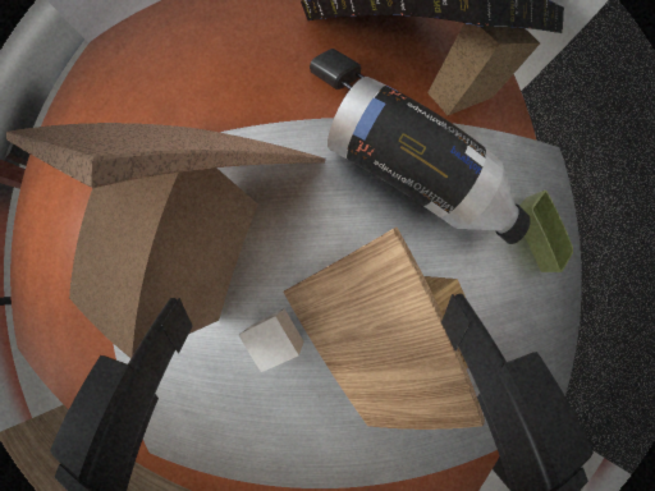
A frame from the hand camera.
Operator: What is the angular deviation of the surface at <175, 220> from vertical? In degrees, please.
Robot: Roughly 0 degrees.
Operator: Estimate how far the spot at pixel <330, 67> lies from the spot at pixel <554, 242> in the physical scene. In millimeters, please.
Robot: Roughly 287 millimeters.
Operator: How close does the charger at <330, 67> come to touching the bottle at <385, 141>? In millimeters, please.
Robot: Roughly 18 millimeters.
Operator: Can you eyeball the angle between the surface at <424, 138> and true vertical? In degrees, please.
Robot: Roughly 72 degrees.
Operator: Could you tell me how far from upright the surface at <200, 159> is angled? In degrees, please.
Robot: Roughly 1 degree.
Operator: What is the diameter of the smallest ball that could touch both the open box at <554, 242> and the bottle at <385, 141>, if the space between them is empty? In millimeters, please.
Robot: Roughly 22 millimeters.
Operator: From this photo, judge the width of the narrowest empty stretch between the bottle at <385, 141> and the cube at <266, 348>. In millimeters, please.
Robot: Roughly 116 millimeters.
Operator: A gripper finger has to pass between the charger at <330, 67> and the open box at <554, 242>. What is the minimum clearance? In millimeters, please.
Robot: Roughly 183 millimeters.
